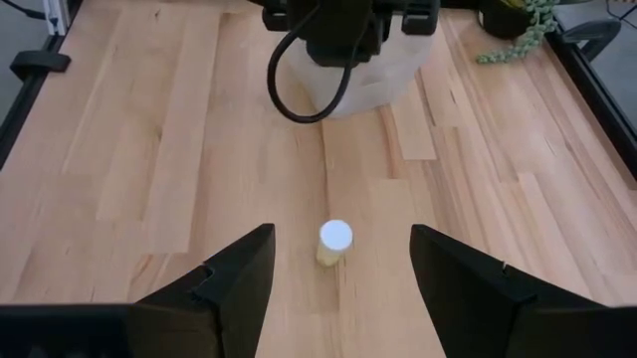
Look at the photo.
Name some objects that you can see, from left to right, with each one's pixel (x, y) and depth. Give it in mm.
- small white cylinder: [336, 237]; 258 mm
- white plastic container: [378, 82]; 370 mm
- black plant pot: [499, 19]; 483 mm
- green succulent plant: [542, 21]; 462 mm

